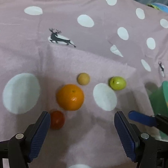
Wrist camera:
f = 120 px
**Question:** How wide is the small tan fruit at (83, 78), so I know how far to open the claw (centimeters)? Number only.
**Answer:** 2.8

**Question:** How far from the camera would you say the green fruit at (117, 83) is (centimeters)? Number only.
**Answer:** 27.2

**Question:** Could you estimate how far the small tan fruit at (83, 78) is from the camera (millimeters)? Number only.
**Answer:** 241

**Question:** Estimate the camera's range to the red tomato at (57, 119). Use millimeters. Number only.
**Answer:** 165

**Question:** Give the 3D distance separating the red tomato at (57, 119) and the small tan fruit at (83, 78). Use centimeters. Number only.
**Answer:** 10.7

